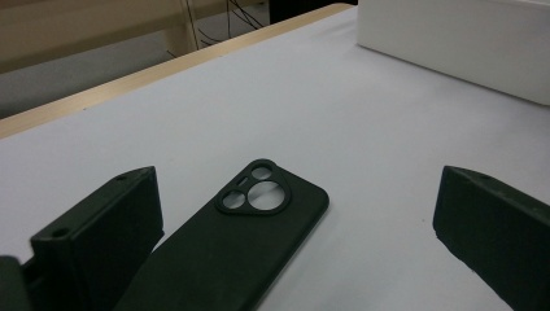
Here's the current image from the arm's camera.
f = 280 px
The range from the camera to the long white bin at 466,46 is 31.8 cm.
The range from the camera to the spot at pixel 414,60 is 37.3 cm.
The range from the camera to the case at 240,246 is 19.1 cm.
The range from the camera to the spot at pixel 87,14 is 128.5 cm.
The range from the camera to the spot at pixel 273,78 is 37.6 cm.
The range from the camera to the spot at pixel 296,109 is 32.0 cm.
